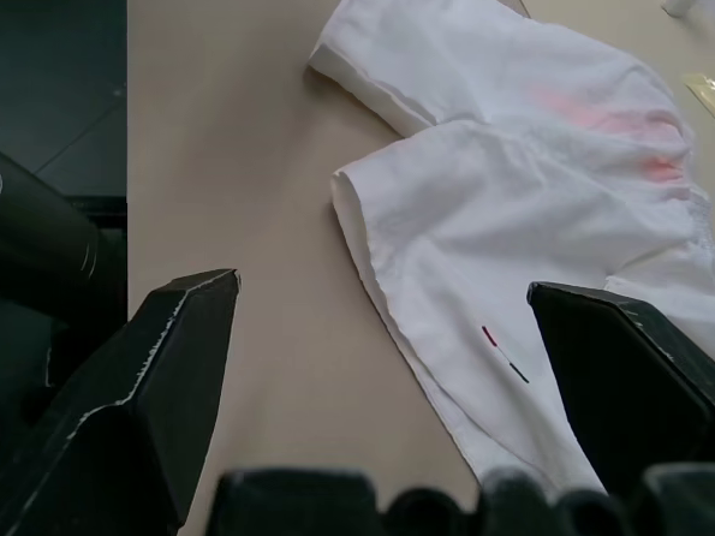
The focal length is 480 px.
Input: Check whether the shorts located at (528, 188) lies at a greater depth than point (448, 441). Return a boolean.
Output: True
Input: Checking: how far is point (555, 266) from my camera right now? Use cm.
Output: 30.3 centimeters.
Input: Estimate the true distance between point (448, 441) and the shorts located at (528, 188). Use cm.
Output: 17.6 centimeters.
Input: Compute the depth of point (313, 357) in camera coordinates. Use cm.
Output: 22.5 centimeters.
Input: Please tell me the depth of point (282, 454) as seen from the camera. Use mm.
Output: 198 millimeters.
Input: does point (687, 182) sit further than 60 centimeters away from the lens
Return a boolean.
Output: False
